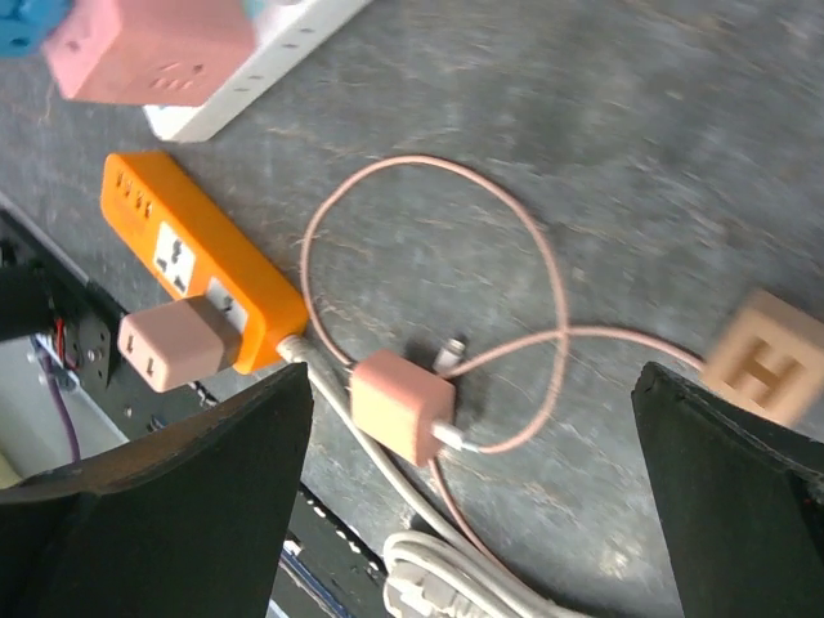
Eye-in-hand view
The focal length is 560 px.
Suppose another picture is butted against this photo's left edge. Is the orange power strip nearer that shared border than the opposite edge?
Yes.

With a dark bar growing down from the image's top, would the plug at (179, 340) stay uncovered longer than the orange power strip?
Yes.

